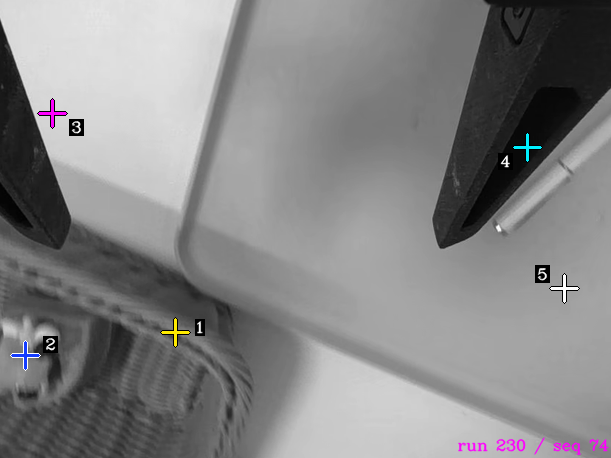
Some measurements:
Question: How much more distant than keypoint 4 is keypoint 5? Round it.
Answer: Estimated 19 cm.

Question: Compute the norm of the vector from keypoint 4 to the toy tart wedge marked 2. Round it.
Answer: It comes to 32 cm.

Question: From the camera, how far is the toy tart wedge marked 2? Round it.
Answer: Roughly 30 cm from the viewpoint.

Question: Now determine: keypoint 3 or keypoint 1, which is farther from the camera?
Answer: That would be keypoint 3.

